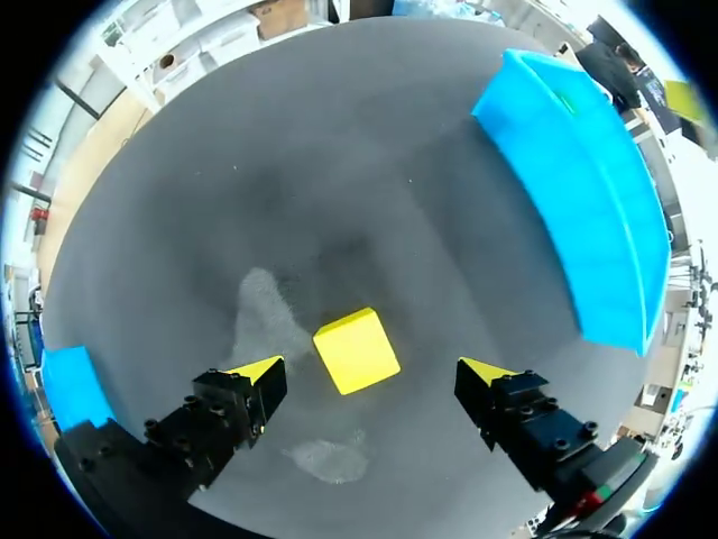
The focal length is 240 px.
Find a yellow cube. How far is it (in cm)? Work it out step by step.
Position in the image: (352, 345)
Edges: (325, 365), (386, 338)
Span in the image = sqrt((386 - 325)^2 + (365 - 338)^2) = 67 px
Real span ≈ 3.0 cm
Distance = focal length * real span / span in the image = 240 * 3.0 / 67 = 10.7 cm
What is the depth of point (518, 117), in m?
0.106
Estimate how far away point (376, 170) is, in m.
0.138
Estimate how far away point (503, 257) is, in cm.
14.2
